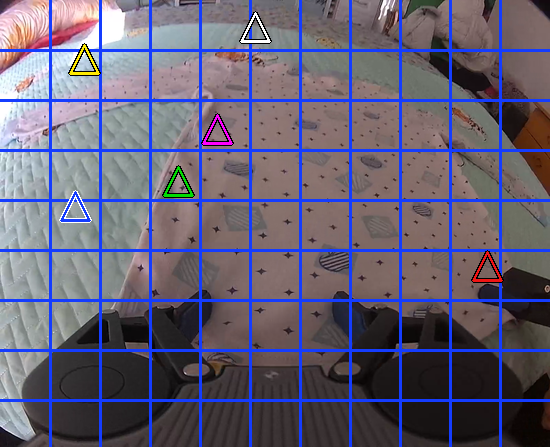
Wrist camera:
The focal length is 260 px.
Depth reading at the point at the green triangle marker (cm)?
19.6cm
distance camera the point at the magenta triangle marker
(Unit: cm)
24.3cm
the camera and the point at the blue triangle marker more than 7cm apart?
yes
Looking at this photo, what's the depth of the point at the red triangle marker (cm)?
19.3cm
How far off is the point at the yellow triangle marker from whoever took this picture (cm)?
39.3cm
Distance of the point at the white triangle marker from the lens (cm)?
60.7cm
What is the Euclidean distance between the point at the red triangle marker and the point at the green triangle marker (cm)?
30.9cm
